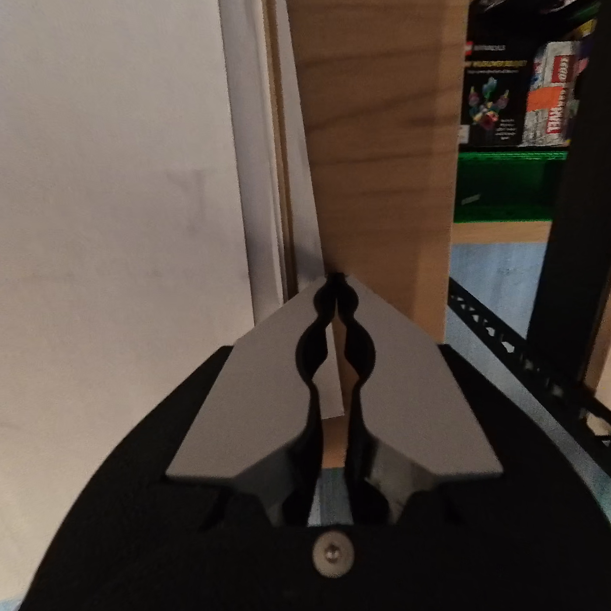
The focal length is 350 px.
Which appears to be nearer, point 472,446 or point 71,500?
point 472,446

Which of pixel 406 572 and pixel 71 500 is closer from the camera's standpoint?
pixel 406 572

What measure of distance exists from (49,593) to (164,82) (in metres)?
0.130

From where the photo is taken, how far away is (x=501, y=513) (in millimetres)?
55

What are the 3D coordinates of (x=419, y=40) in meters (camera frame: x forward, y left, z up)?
(0.121, -0.041, 0.093)

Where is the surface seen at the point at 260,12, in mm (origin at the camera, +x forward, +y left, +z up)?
(113, 13, 91)

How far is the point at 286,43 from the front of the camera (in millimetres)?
119

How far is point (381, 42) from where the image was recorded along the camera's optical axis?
12.2cm

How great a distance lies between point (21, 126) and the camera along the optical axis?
0.122 meters

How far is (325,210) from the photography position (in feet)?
0.471

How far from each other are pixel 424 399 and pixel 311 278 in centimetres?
8.5

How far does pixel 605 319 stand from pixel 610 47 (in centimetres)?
13.0

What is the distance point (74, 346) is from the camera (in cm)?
15.0

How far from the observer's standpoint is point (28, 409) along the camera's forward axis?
0.522 feet

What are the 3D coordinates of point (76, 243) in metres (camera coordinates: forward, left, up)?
(0.136, 0.080, 0.022)

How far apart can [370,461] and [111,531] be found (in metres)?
0.046

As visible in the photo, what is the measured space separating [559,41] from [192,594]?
2.162ft

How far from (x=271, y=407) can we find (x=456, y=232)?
26.17 inches

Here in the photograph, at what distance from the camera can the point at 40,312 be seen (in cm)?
14.5

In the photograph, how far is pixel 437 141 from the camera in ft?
0.433
